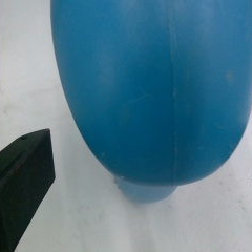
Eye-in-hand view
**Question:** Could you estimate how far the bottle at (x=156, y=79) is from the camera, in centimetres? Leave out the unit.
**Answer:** 4.4

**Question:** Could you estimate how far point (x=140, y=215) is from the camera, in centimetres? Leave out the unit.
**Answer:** 18.7

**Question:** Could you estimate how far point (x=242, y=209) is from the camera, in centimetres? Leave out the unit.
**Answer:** 18.5

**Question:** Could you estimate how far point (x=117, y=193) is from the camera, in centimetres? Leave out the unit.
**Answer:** 19.5

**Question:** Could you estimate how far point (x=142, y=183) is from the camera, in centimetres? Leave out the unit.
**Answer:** 5.8

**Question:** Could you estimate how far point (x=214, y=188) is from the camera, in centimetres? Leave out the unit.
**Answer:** 19.2

